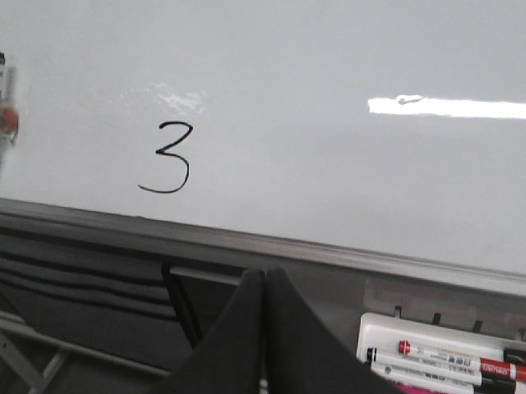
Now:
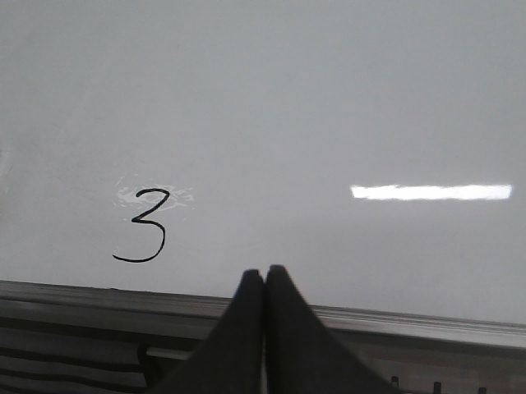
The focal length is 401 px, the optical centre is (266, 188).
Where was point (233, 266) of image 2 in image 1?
[254, 200]
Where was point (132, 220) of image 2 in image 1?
[156, 152]
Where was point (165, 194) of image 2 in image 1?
[188, 128]
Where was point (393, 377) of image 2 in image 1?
[396, 307]
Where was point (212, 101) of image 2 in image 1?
[239, 31]
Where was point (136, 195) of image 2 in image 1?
[160, 127]
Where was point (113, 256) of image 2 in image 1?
[139, 186]
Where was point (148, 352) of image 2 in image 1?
[171, 270]
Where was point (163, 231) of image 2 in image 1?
[186, 164]
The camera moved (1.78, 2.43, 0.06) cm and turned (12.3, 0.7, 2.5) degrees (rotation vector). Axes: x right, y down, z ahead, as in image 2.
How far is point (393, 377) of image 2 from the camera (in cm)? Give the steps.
Match in image 1: (396, 307)
Lens distortion: small
With the camera's turn undone = (396, 307) rotated by (-12.3, -0.7, -2.5) degrees = (410, 401)
Disparity in y = 401 - 377 = 24 px
Pixels from centre = 401 - 188 = 213 px
Depth = (focal length * move down - pixels from centre * move ahead) / disparity = (401 * 2.43 - 213 * 0.06) / 24 = (974.43 - 12.78) / 24 = 961.65 / 24 = 40.1 cm
